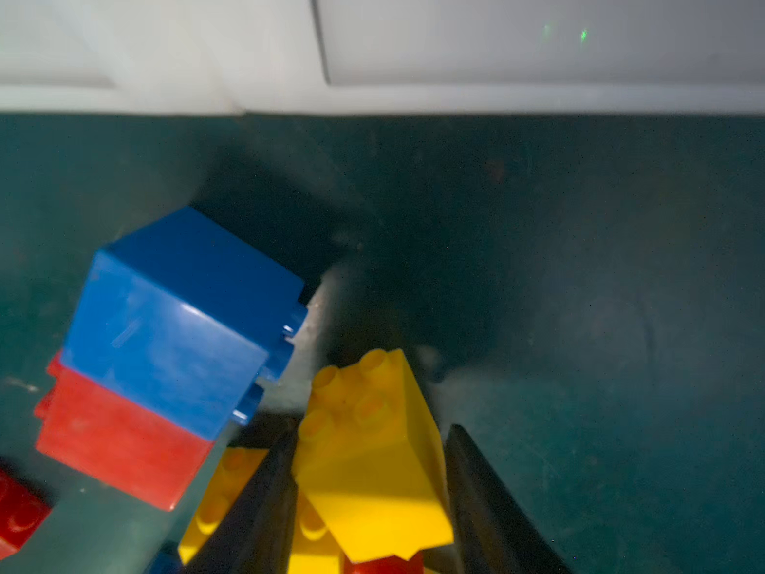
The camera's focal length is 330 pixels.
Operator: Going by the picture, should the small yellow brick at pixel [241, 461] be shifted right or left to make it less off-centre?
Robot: right
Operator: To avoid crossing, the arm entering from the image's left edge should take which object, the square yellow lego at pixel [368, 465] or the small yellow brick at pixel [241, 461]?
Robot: the small yellow brick
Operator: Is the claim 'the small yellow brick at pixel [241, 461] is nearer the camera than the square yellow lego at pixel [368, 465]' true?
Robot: no
